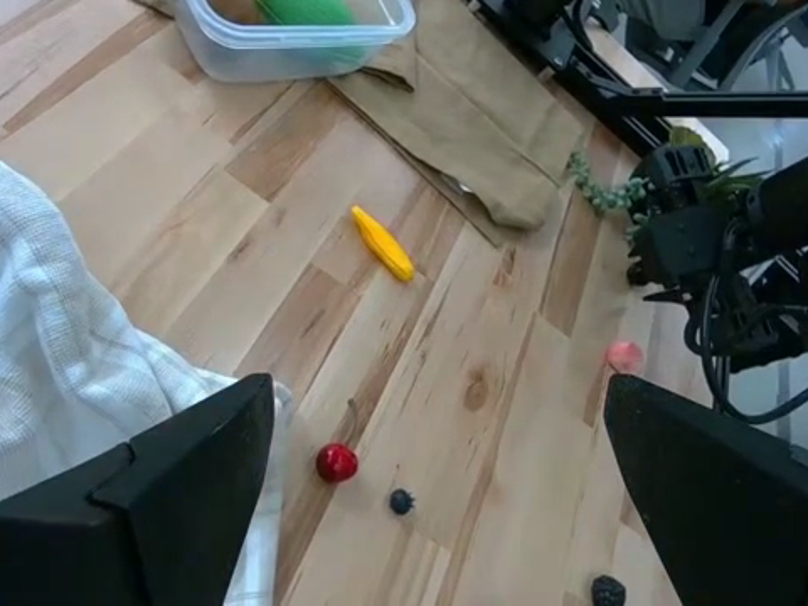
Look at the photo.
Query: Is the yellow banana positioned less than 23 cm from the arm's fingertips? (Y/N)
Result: N
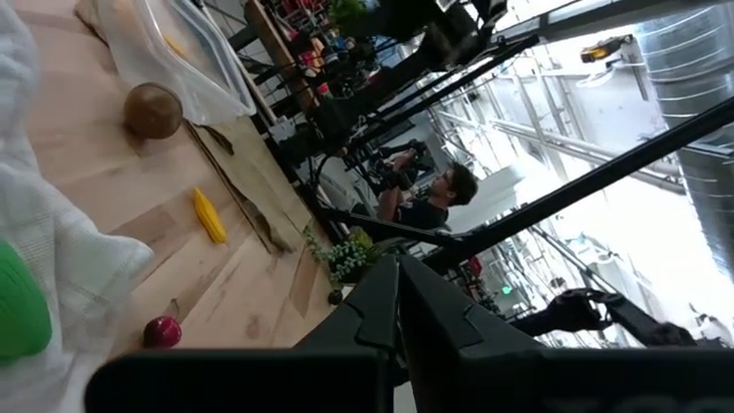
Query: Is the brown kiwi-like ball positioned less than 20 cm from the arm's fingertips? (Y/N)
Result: N
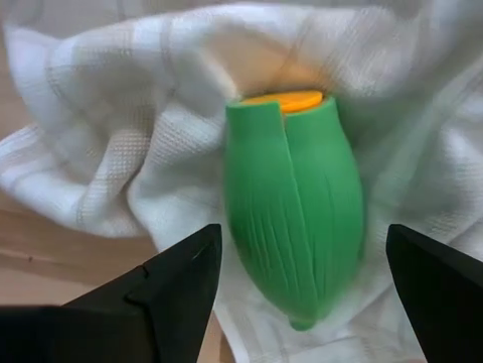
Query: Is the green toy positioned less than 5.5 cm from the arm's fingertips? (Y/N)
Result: Y
